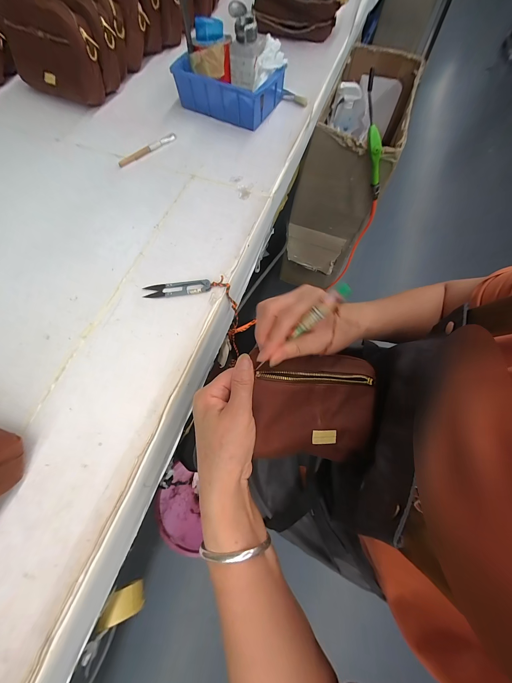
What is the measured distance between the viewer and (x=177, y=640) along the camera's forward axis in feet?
3.274

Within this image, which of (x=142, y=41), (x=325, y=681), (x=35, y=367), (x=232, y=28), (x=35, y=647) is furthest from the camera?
(x=142, y=41)

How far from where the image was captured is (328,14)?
562mm

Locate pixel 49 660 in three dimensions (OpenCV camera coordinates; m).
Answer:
(-0.204, 0.314, 0.242)

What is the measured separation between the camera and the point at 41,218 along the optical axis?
438 millimetres

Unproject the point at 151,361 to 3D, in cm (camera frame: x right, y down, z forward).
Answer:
(-14.4, 2.7, 33.8)

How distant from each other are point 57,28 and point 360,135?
76.8 centimetres

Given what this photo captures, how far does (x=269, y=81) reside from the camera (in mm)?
463

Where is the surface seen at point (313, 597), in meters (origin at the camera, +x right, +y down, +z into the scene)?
(0.174, 0.769, 0.740)

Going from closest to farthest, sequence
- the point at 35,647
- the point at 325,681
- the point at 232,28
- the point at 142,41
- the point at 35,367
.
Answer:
1. the point at 325,681
2. the point at 35,647
3. the point at 35,367
4. the point at 232,28
5. the point at 142,41

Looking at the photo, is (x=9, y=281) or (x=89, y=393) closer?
(x=89, y=393)

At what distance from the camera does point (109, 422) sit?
0.311 metres

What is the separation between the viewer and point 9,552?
269 millimetres

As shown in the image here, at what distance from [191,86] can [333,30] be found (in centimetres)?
45.2

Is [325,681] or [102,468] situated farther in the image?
[102,468]

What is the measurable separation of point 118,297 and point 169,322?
0.094 metres

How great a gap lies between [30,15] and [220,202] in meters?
0.520

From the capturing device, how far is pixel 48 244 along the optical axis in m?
0.416

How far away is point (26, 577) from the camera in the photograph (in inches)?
10.21

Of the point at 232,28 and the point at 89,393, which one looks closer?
the point at 89,393

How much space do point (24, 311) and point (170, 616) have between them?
4.466ft

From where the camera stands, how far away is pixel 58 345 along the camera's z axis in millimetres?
350

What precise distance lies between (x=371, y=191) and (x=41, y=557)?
3.084 feet
